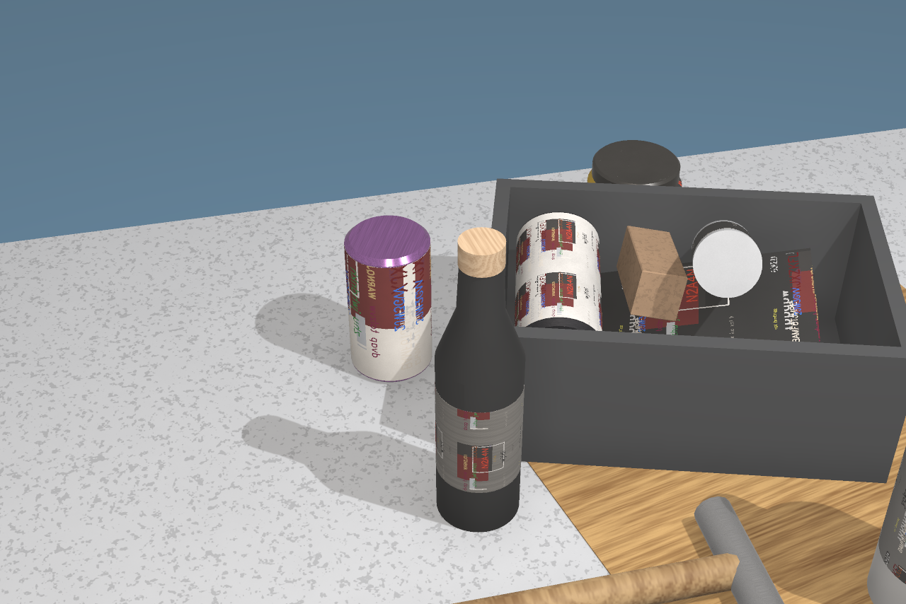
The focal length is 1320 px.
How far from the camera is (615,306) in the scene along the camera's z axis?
3.445ft

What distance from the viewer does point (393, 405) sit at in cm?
103.8

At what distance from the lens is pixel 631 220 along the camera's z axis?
3.518ft

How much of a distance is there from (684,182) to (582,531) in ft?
1.545

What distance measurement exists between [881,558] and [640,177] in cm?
37.2

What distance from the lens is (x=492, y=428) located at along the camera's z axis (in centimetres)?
87.3

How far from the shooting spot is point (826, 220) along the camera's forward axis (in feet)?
3.466

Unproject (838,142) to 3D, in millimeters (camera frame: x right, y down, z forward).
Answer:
(392, -162, 1347)

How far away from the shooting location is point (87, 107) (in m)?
3.063

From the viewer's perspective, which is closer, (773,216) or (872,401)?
(872,401)

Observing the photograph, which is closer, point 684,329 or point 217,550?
point 217,550

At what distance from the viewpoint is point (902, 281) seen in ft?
3.816

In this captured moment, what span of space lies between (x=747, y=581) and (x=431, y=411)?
284mm

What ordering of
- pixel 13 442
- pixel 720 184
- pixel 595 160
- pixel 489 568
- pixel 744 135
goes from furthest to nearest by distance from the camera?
pixel 744 135 > pixel 720 184 > pixel 595 160 > pixel 13 442 > pixel 489 568

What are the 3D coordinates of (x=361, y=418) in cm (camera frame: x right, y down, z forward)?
(-7.1, 9.0, 102.6)

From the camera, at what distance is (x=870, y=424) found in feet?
3.070

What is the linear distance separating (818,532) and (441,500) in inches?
10.49
